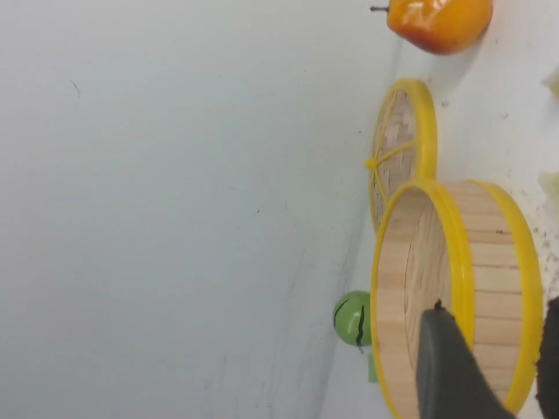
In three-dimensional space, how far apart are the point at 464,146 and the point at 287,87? The 3D distance between the point at 464,146 and the point at 287,87 comes to 32.5 centimeters.
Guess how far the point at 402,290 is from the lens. The point at 402,290 lies at roughly 58.4 centimeters from the camera.
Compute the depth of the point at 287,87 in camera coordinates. Judging by eye, the point at 287,87 is 77.4 centimeters from the camera.
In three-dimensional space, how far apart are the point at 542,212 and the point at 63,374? The actual distance between the point at 542,212 and the point at 63,374 is close to 91.4 centimeters.
